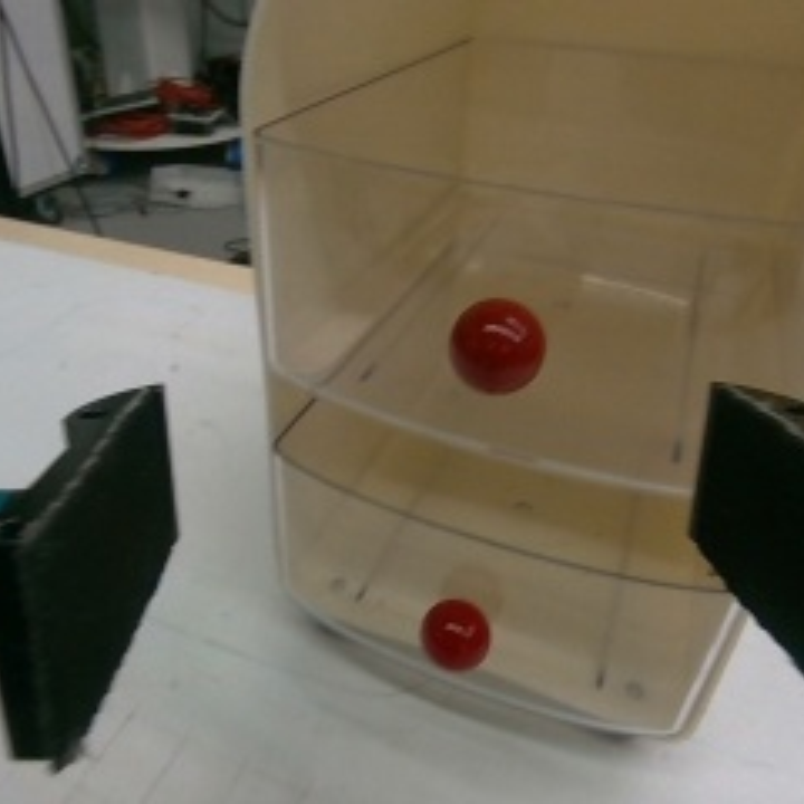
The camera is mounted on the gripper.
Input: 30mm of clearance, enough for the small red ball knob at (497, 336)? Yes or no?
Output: Yes
